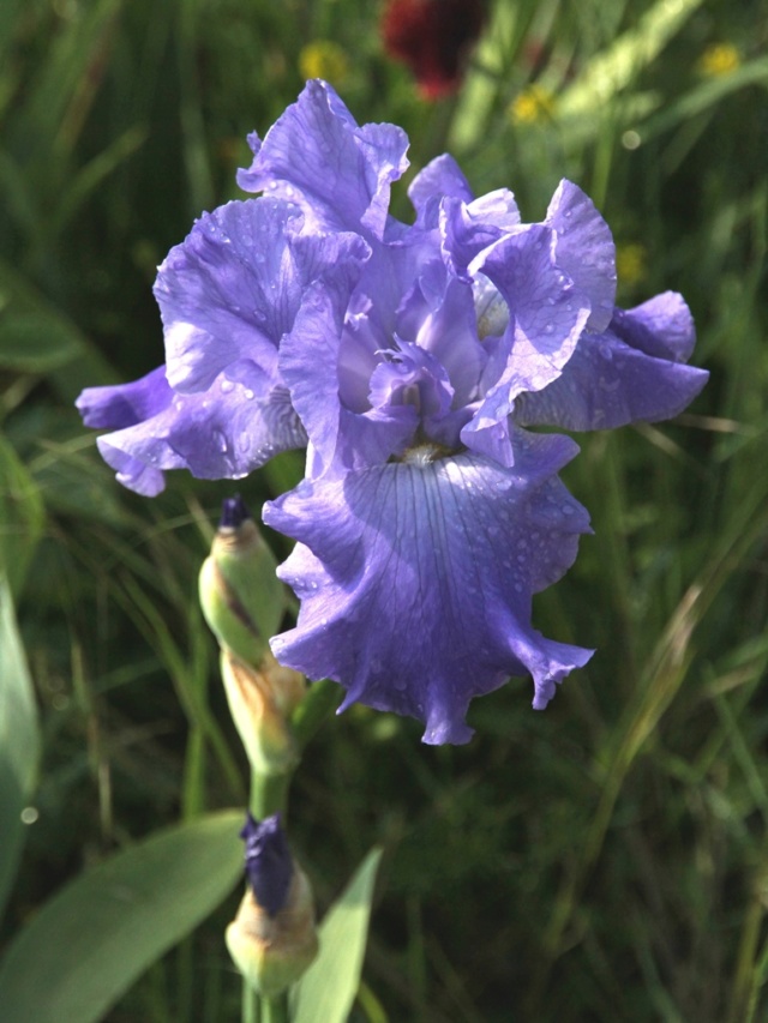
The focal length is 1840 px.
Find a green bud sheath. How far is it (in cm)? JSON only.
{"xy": [241, 588], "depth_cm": 38.7}
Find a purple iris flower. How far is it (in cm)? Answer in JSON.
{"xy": [400, 403], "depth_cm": 37.9}
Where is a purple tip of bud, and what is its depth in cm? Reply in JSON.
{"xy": [268, 862], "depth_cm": 38.3}
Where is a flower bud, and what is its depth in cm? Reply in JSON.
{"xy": [271, 913], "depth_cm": 39.2}
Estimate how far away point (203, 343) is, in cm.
35.8
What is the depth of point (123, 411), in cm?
39.7
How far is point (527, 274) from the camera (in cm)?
35.6
